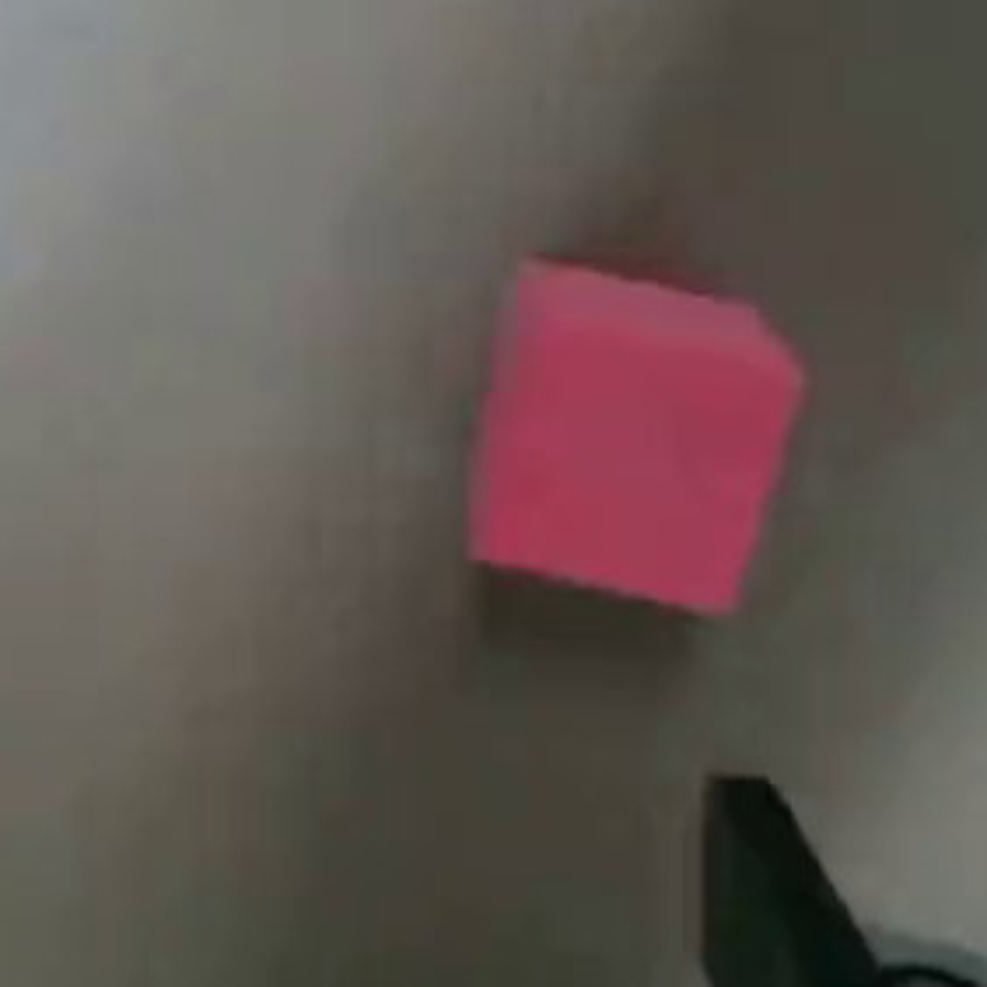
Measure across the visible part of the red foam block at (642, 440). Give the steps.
True size ≈ 6.4 cm
Edge pixels: (488, 406), (778, 471)
Size in pixels = √((778 - 488)² + (471 - 406)²) = 297 px
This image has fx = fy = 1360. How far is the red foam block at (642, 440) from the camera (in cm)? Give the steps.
Distance = focal length · true size / size in pixels = 1360 · 6.4 / 297 = 29.3 cm
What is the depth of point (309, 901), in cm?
38.8
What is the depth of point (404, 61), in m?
0.318
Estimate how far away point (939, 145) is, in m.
0.313
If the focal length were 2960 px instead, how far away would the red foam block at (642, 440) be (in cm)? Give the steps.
Distance = focal length · true size / size in pixels = 2960 · 6.4 / 297 = 63.8 cm
